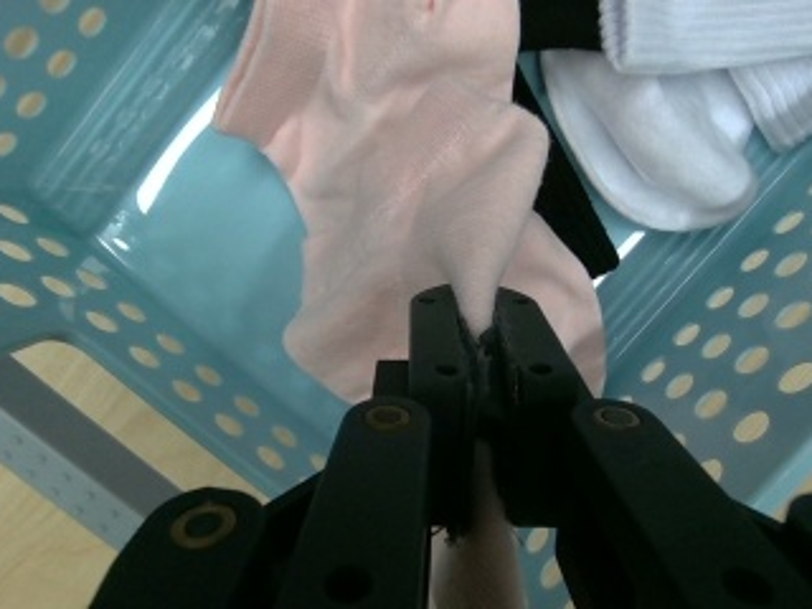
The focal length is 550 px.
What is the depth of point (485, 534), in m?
0.079
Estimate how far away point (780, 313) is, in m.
0.142
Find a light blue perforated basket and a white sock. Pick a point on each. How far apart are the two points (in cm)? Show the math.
Light blue perforated basket: pixel (95, 227), depth ≈ 18.4 cm
White sock: pixel (655, 130), depth ≈ 16.1 cm
Gap across the image ≈ 18.0 cm
Depth gap = 18.4 - 16.1 = 2.3 cm
Distance = sqrt(gap across the image^2 + depth gap^2) = sqrt(18.0^2 + 2.3^2) = 18.1 cm
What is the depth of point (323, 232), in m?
0.175
